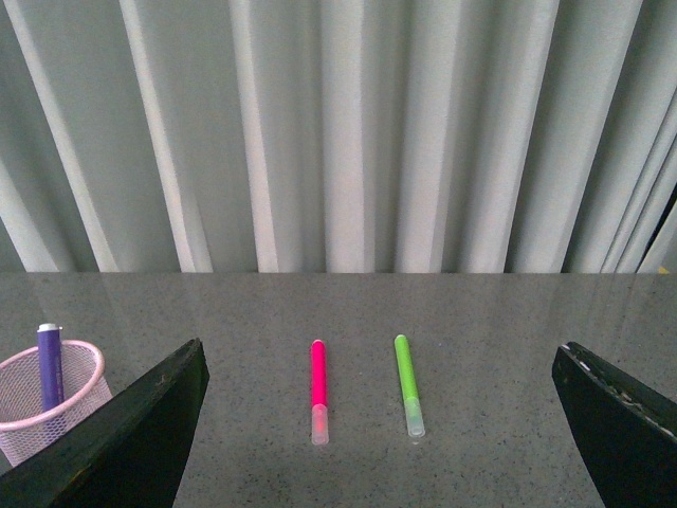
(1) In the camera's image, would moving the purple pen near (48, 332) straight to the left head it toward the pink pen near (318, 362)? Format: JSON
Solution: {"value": "no"}
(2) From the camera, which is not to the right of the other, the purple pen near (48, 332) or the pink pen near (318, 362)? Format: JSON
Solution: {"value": "the purple pen"}
